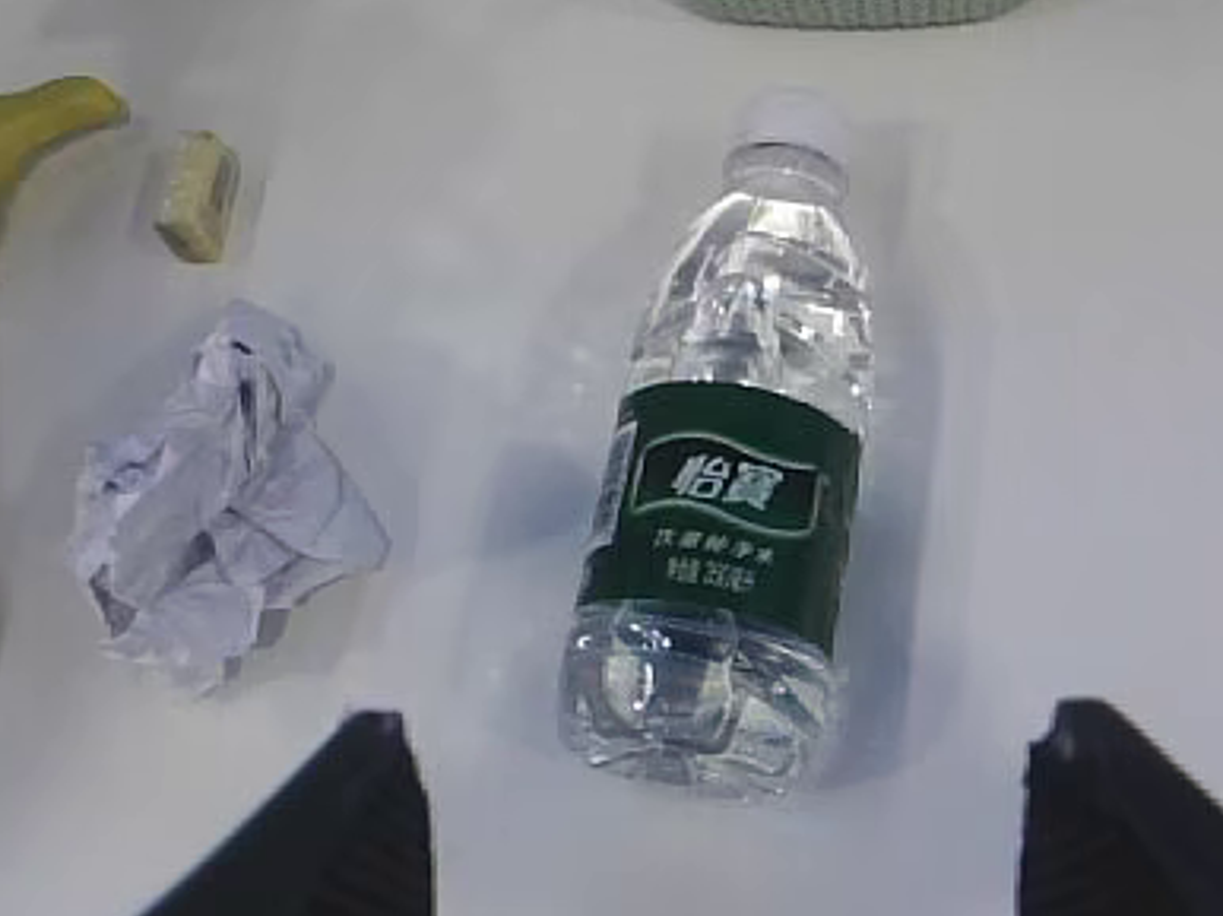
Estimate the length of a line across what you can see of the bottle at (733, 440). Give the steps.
Real span ~ 5.6 cm
Edges: (619, 429), (858, 453)
Apparent span = sqrt((858 - 619)**2 + (453 - 429)**2) = 240 px
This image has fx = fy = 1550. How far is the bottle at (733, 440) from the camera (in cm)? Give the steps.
Depth = focal length * real span / apparent span = 1550 * 5.6 / 240 = 36.2 cm
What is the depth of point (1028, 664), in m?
0.375
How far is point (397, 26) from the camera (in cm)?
48.9
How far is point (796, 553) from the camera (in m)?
0.343
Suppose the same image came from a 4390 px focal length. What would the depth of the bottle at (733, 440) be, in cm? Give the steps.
Depth = focal length * real span / apparent span = 4390 * 5.6 / 240 = 102.4 cm
